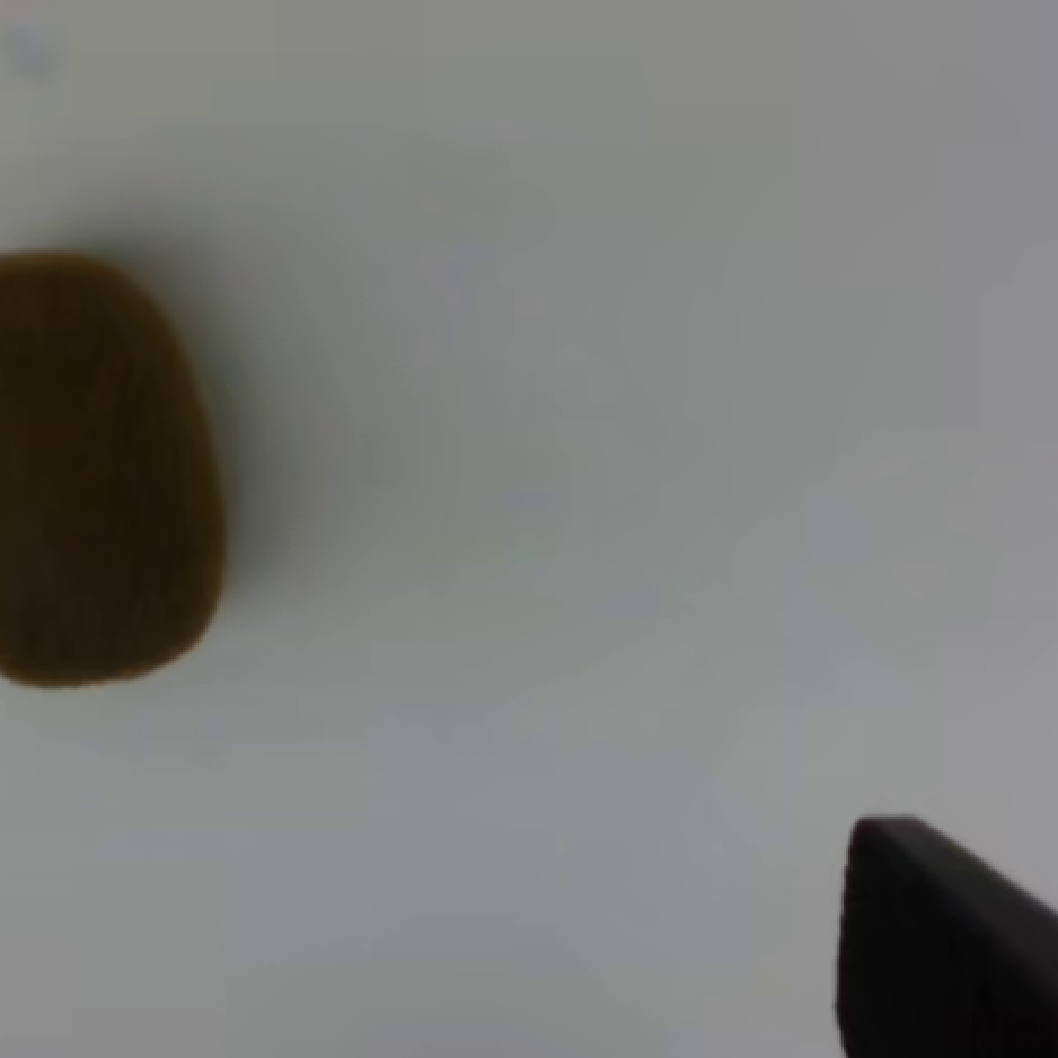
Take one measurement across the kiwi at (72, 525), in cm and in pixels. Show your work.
Physical size ~ 8.2 cm
Endpoints: (5, 255), (110, 677)
Size in the image = sqrt((110 - 5)**2 + (677 - 255)**2) = 435 px
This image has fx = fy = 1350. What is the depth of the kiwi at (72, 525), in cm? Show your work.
Depth = focal length * physical size / size in the image = 1350 * 8.2 / 435 = 25.4 cm
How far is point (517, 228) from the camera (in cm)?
27.5
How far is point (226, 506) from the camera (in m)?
0.283
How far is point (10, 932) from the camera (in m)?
0.298
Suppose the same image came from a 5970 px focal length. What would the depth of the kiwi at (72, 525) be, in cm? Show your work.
Depth = focal length * physical size / size in the image = 5970 * 8.2 / 435 = 112.5 cm
